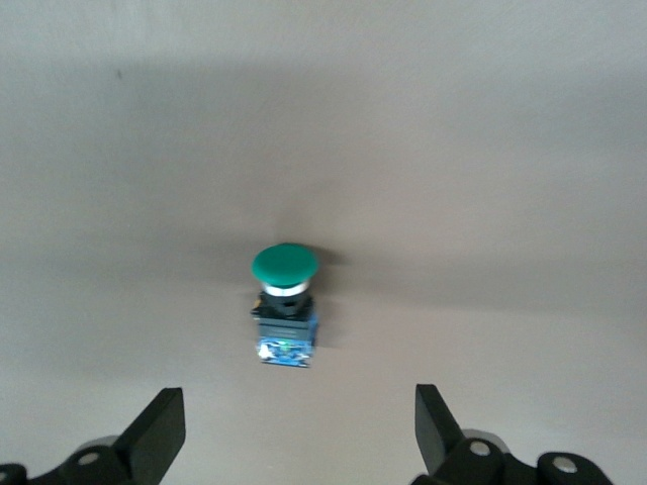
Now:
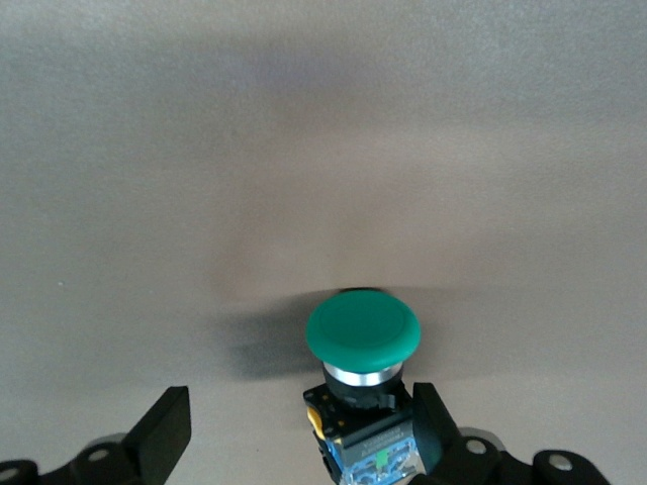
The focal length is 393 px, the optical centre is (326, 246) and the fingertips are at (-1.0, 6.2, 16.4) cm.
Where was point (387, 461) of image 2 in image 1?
[288, 349]
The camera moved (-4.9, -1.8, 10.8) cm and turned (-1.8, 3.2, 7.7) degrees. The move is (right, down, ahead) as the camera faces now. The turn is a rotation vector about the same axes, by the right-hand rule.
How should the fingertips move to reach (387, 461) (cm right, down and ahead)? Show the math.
Match in image 1: (288, 349)
Lens distortion: small
Corrected for the turn = (288, 349) rotated by (1.8, -3.2, -7.7) degrees = (279, 342)
Shift in y = 342 - 461 = -119 px
Pixels from centre = 342 - 246 = 96 px
Depth = (focal length * move down - pixels from centre * move ahead) / shift = (393 * (-1.8) - 96 * 10.8) / (-119) = (-707.4 - 1036.8) / (-119) = -1744.2 / (-119) = 14.7 cm
Right of the camera = (x - centre x) * depth / focal length = (387 - 326) * 14.7 / 393 = 2.3 cm
Down from the camera = (y - centre y) * depth / focal length = (461 - 246) * 14.7 / 393 = 8.0 cm
From the fingertips = (right, down, depth) - fingertips = (2.3, 8.0, 14.7) - (-1.0, 6.2, 16.4) = (3.3, 1.8, -1.7) cm
If I closed now, would that point be between the fingertips? maybe
